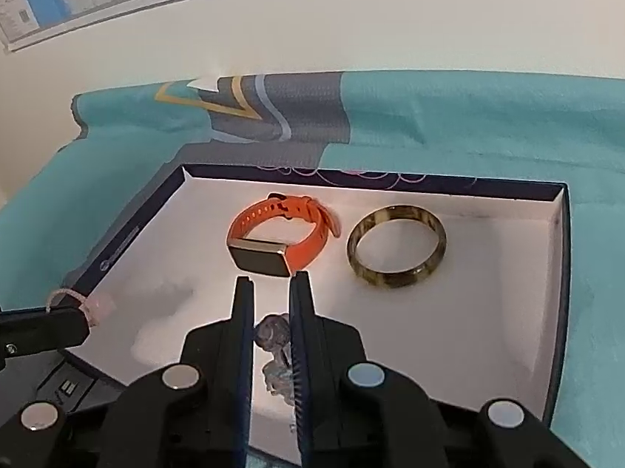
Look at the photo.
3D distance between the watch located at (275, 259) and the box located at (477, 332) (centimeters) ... 12.7
